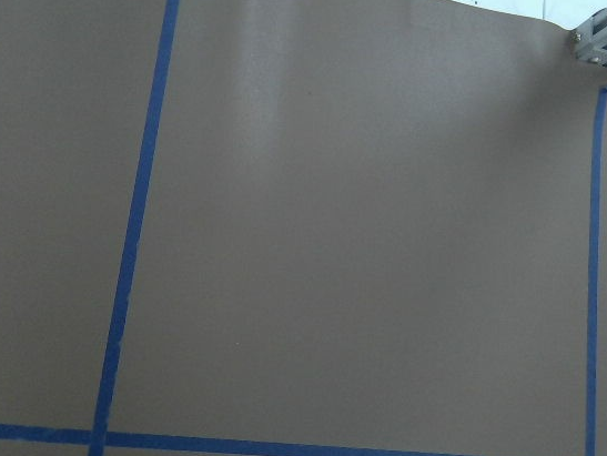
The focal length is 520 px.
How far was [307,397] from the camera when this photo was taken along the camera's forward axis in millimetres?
393

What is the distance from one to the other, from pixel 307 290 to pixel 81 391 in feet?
0.580

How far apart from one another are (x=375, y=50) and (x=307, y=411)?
0.305m

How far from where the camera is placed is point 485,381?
422mm

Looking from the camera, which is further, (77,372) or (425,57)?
(425,57)

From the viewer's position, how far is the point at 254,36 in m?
0.429

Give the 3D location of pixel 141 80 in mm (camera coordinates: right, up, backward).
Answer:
(-125, 114, -406)

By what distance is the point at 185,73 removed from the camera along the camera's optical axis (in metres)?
0.414

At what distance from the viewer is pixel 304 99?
0.429 metres

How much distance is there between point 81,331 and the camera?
371 mm

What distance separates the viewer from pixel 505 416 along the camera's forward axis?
0.421m

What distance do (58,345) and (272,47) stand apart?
0.282 metres

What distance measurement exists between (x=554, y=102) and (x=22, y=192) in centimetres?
45.4

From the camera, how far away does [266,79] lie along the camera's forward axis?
42.6cm

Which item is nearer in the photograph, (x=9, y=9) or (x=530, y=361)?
(x=9, y=9)

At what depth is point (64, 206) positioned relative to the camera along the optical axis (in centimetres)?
38.2

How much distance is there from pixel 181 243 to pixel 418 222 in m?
0.194

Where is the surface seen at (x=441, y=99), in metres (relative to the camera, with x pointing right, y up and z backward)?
(0.121, 0.113, -0.453)

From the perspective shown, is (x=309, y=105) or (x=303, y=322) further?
(x=309, y=105)

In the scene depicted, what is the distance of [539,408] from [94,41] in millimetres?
467

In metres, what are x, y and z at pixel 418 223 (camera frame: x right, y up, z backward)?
(0.097, 0.004, -0.432)

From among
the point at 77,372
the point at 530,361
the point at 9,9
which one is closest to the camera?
the point at 77,372

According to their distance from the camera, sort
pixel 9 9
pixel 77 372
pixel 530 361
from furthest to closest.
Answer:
1. pixel 530 361
2. pixel 9 9
3. pixel 77 372
